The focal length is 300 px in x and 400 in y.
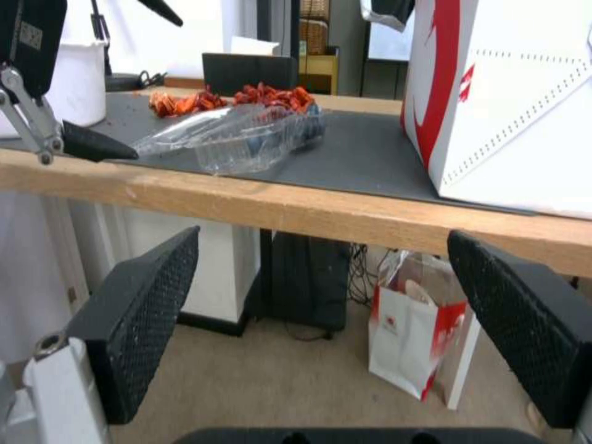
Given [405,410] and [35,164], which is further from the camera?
[405,410]

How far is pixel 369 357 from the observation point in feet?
3.942

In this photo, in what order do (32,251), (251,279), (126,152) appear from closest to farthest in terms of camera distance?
(126,152) → (32,251) → (251,279)

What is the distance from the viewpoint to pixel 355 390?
1096 mm

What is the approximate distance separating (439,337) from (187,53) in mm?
1042

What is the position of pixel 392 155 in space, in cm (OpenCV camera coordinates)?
(12.5, -7.2, 39.3)

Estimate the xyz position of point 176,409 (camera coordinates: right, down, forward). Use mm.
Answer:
(-414, 463, 1014)

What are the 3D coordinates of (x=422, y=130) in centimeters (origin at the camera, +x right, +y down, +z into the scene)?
(14.1, -8.3, 33.4)

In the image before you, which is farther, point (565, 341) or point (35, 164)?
point (35, 164)

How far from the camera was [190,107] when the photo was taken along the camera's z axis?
0.563 metres

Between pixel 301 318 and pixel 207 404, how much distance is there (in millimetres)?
437

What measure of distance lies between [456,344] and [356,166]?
0.869 m

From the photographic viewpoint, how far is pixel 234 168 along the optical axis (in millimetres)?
302

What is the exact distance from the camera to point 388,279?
105.6cm

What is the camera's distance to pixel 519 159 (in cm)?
25.8

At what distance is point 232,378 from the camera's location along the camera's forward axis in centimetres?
111.2

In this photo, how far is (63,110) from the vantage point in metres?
0.408

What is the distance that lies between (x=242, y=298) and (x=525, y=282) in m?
1.256

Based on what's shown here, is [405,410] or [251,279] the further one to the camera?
[251,279]

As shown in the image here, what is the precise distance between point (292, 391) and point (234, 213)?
36.13 inches

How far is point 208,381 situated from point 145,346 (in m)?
1.129

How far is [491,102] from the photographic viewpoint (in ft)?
0.813

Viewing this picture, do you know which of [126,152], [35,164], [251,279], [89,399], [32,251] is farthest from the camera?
[251,279]
